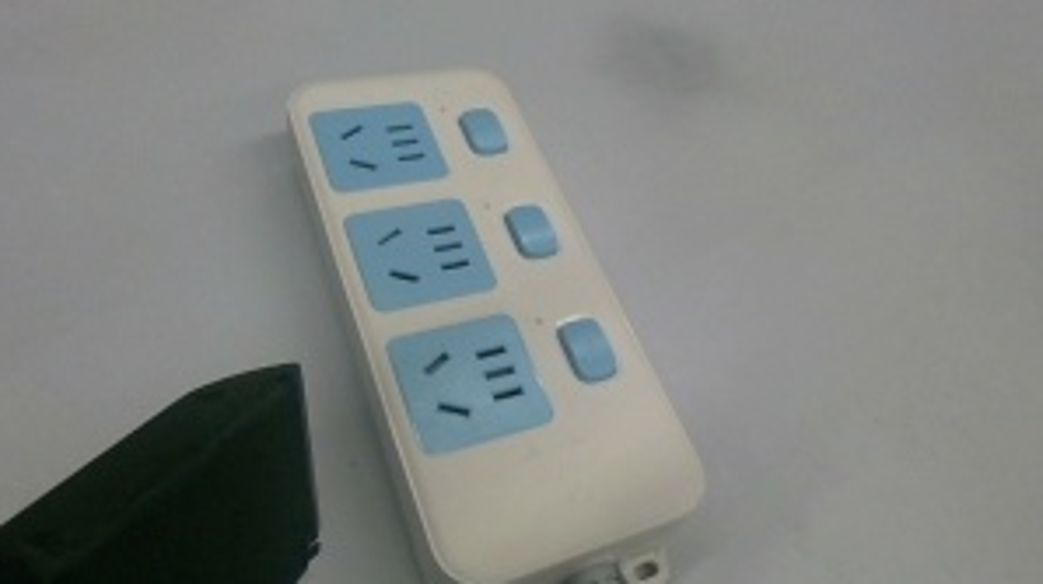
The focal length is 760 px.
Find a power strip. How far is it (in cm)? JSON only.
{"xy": [547, 473], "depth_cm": 18.4}
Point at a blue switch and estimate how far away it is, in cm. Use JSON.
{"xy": [582, 340], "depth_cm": 20.7}
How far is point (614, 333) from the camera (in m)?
0.21
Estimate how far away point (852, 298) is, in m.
0.28
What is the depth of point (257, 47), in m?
0.28
